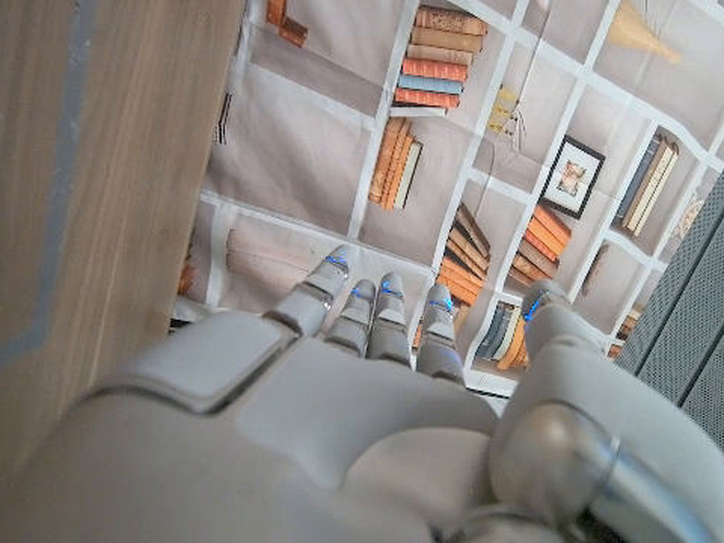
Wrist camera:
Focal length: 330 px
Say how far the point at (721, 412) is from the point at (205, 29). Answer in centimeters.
161.8 cm
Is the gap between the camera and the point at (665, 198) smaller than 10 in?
no
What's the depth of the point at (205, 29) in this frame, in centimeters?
38.1 cm
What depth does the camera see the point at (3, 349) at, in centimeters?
26.9 cm
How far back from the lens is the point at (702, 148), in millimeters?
549 mm
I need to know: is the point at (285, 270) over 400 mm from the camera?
yes
